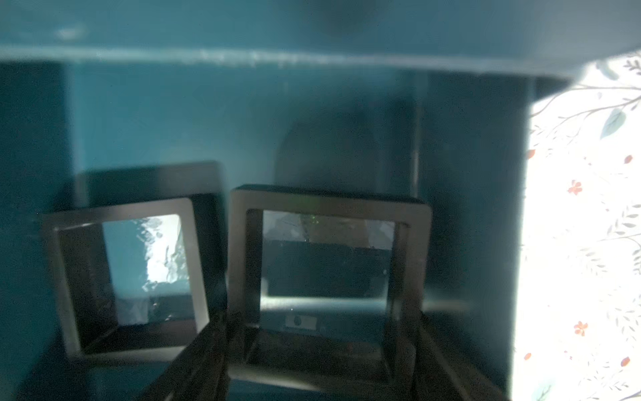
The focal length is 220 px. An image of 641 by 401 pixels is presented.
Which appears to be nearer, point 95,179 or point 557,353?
point 95,179

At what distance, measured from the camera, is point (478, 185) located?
0.072m

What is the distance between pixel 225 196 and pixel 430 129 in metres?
0.104

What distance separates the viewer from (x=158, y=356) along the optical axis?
0.345 ft

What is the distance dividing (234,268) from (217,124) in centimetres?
7.0

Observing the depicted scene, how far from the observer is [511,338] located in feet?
0.199

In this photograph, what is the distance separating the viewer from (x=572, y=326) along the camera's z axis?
0.644 ft

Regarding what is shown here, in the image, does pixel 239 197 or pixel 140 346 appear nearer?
pixel 239 197

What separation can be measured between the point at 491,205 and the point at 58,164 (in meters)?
0.184

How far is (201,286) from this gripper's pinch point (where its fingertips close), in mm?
55

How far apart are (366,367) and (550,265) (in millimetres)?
218

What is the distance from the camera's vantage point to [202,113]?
11.3cm

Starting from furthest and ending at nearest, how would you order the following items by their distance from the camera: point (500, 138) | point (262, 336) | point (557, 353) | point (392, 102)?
point (557, 353), point (392, 102), point (262, 336), point (500, 138)

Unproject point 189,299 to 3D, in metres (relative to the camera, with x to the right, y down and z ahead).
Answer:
(-0.068, 0.051, 0.120)

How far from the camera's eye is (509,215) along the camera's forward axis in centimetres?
6.1

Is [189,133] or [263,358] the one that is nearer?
[263,358]

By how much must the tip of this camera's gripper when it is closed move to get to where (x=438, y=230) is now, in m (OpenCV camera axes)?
(0.052, -0.037, 0.002)

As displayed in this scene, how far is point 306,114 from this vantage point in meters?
0.113

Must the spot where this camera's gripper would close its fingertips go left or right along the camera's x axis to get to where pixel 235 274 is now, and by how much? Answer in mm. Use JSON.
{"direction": "left", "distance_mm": 30}

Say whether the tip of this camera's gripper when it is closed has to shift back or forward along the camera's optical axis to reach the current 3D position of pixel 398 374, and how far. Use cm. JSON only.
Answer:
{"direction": "back", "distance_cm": 1.9}

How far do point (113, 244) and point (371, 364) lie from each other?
5.42 inches

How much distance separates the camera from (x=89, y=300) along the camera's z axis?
0.361 ft

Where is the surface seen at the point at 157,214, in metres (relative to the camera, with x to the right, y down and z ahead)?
(-0.071, 0.007, 0.099)

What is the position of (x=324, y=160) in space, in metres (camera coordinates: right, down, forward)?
(0.003, -0.017, 0.113)

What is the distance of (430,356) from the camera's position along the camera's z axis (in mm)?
73

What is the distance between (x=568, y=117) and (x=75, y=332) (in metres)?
0.366

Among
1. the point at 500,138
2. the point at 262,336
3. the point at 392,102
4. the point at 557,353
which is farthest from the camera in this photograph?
the point at 557,353
